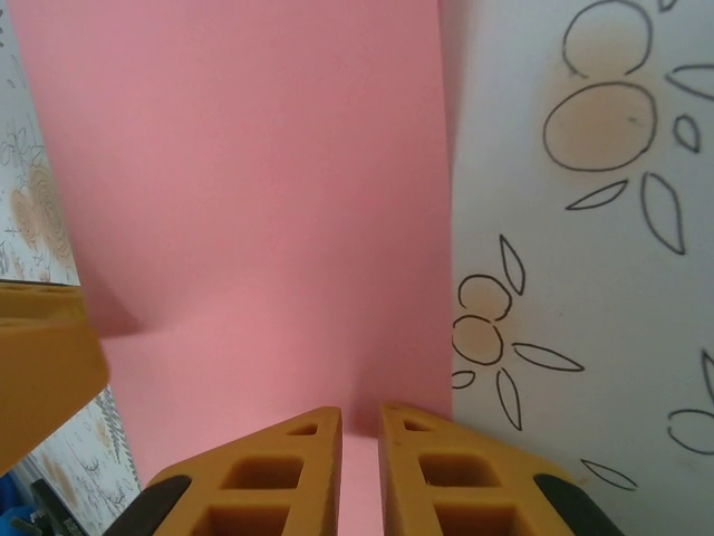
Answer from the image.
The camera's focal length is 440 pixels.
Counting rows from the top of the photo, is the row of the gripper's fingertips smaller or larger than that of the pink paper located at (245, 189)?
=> larger
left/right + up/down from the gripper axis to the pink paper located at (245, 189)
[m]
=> 0.024 left and 0.046 up
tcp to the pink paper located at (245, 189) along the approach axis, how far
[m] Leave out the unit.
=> 0.019
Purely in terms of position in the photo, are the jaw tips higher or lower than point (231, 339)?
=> lower
